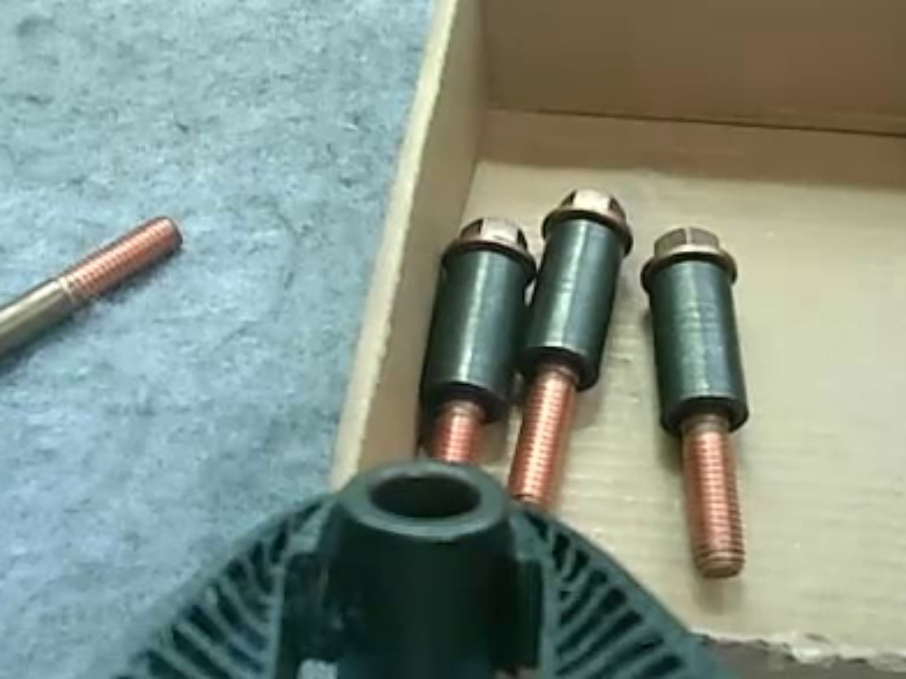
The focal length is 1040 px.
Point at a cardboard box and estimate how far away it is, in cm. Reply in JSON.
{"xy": [403, 213], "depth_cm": 18.9}
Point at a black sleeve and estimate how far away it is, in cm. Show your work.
Pixel: (412, 640)
Edges: (319, 648), (524, 625)
Size in pixels = sqrt((524 - 319)^2 + (648 - 625)^2) = 206 px
Real size: about 2.3 cm
Distance from the camera = focal length * real size / size in pixels = 1040 * 2.3 / 206 = 11.6 cm
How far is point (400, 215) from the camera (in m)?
0.188
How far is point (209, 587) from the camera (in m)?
0.106
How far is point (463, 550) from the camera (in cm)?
11.3
